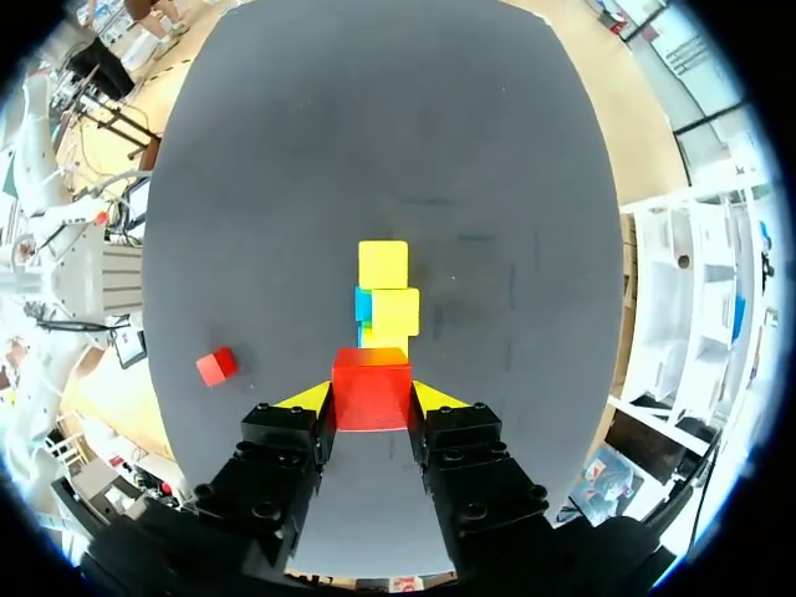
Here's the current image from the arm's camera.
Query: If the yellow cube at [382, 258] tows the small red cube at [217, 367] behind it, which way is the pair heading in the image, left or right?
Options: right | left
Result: right
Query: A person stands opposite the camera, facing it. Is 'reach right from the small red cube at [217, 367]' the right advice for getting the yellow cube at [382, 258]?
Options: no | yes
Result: no
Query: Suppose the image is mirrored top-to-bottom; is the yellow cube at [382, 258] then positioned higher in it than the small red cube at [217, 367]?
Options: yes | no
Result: no
